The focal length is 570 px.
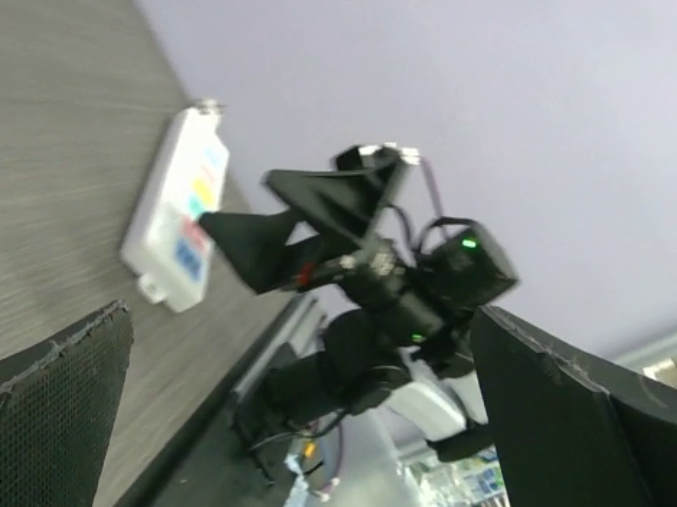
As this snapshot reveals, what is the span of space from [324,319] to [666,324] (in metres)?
0.491

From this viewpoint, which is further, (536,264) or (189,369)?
(536,264)

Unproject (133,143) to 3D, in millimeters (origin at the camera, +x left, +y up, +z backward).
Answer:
(201, 108, -543)

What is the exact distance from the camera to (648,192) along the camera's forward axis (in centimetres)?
79.0

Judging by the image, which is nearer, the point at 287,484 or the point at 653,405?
the point at 653,405

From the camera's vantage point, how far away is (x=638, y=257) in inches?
31.87

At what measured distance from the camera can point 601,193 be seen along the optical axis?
798mm

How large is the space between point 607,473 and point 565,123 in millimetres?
783

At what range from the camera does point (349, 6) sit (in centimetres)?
78.9

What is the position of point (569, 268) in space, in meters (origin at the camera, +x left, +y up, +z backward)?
(-0.333, -0.021, -0.825)

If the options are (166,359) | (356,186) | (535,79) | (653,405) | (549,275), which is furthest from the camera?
(549,275)

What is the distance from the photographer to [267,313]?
661 mm

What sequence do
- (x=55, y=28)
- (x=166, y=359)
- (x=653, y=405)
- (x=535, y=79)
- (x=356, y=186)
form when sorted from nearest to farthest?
1. (x=653, y=405)
2. (x=356, y=186)
3. (x=166, y=359)
4. (x=55, y=28)
5. (x=535, y=79)

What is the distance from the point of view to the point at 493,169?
810 mm

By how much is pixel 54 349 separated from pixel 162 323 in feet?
1.196

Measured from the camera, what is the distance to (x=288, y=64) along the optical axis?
81.5 cm

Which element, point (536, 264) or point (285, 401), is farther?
point (536, 264)

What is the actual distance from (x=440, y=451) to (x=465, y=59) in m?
0.519

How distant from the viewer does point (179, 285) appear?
1.537 ft

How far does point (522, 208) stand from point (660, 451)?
0.783m

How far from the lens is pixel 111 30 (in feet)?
2.012

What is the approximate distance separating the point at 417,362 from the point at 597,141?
448 millimetres

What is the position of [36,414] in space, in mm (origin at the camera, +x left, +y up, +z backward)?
(50, -27, -92)
